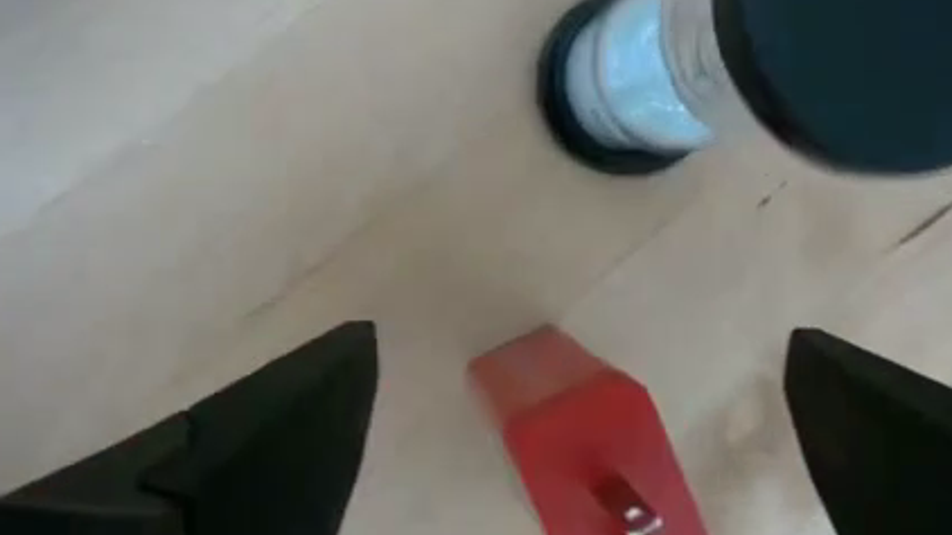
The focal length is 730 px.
My camera shows the red plug block; should I move up or down in this frame to point straight at it?

down

